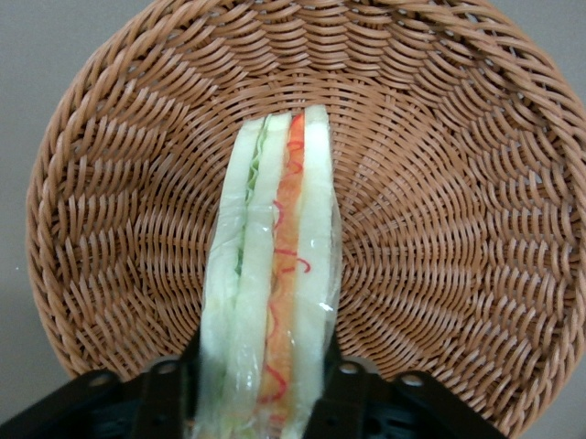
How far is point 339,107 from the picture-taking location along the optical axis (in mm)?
200

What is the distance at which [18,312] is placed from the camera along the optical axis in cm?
25.0

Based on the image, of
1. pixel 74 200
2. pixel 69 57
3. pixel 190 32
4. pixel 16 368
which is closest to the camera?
pixel 190 32

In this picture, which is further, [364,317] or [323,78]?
[364,317]

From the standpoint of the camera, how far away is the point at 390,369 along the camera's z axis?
0.779 feet

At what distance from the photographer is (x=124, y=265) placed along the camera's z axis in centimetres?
22.2

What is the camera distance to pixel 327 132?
0.161 m

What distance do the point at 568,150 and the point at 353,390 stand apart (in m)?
0.144

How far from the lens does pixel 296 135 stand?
160 millimetres

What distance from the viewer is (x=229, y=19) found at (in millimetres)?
159

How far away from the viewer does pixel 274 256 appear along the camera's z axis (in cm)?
13.4

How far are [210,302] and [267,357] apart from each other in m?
0.029

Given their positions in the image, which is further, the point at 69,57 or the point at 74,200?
the point at 69,57

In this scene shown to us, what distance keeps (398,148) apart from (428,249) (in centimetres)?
6.3

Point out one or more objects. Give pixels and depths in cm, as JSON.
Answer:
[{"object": "upright sandwich", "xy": [271, 302], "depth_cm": 12.7}]

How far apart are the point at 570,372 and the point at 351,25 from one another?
20.8cm

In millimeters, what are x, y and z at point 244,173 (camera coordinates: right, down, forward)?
(-22, -22, 153)

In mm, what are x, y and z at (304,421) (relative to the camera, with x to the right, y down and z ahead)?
(3, 66, 119)
